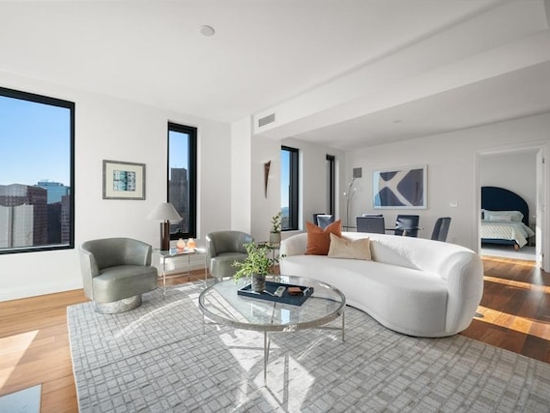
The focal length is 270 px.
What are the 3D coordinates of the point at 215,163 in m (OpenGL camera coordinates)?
(-1.14, 0.81, -5.09)

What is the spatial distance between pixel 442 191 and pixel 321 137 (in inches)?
112

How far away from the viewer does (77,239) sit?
12.1ft

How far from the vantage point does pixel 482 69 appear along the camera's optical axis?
278 centimetres

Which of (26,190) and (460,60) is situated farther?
(26,190)

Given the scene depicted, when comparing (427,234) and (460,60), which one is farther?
(427,234)

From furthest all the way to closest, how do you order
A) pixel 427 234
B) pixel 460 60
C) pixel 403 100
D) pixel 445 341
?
pixel 427 234 > pixel 403 100 > pixel 460 60 > pixel 445 341

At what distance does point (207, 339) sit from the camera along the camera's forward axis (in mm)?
2326

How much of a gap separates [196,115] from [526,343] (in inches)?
203

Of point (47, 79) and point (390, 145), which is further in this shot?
point (390, 145)

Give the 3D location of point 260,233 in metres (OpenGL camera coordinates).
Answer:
(-0.28, -0.51, -5.12)

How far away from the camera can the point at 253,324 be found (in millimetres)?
1762

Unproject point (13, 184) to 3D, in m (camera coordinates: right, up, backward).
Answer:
(-3.37, 0.29, -3.38)

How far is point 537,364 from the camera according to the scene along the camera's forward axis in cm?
204

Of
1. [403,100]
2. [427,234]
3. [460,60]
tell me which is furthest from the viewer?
[427,234]

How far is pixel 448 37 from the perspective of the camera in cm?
252

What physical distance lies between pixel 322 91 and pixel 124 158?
122 inches

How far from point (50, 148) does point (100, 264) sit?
1.87 metres

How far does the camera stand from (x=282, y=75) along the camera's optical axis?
341cm

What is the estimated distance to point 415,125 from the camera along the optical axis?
522 centimetres

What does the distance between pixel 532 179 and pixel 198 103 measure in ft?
29.3

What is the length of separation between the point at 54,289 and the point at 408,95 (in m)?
5.18

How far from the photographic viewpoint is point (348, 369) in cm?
191
